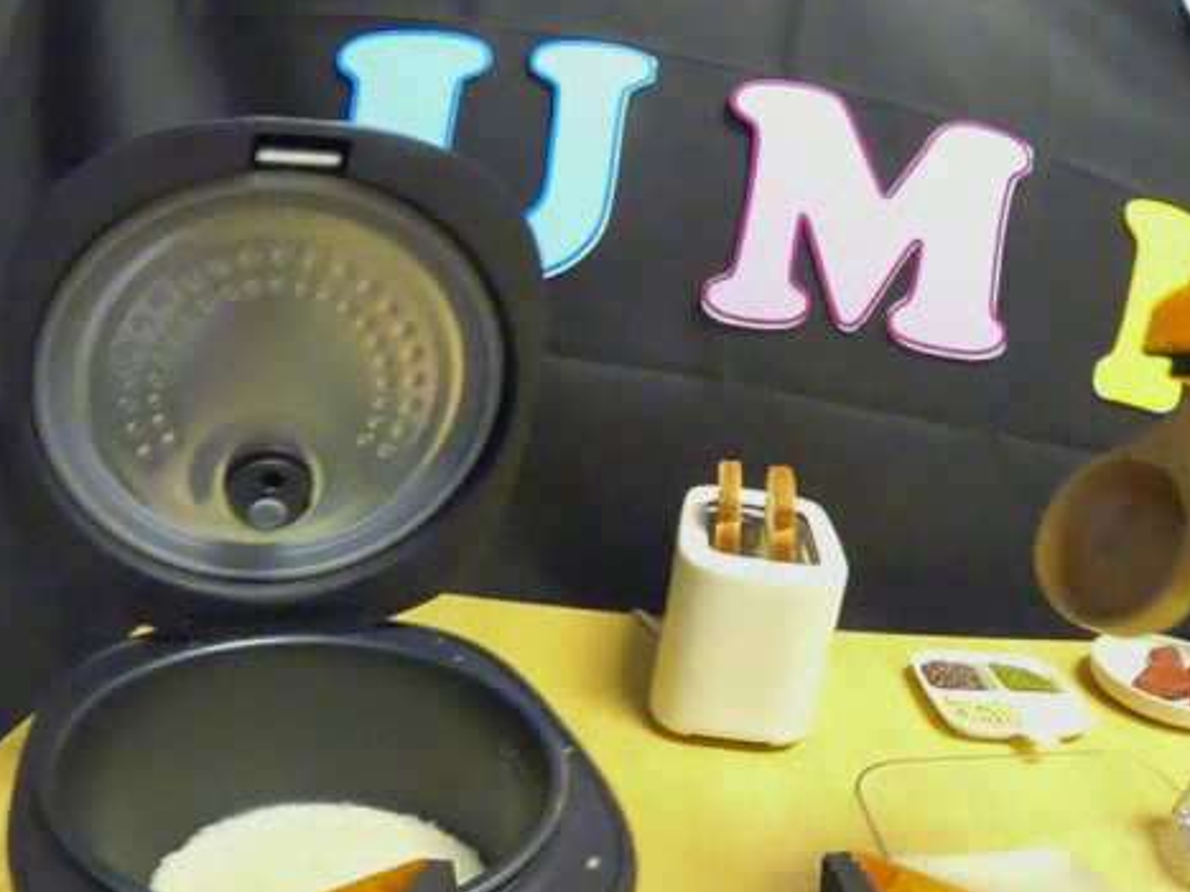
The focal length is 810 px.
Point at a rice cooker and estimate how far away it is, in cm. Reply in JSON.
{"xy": [317, 776], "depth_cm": 37.7}
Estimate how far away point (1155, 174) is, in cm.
76.4
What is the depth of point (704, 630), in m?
0.557
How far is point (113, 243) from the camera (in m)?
0.247
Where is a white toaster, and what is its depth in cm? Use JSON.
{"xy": [747, 612], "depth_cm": 54.8}
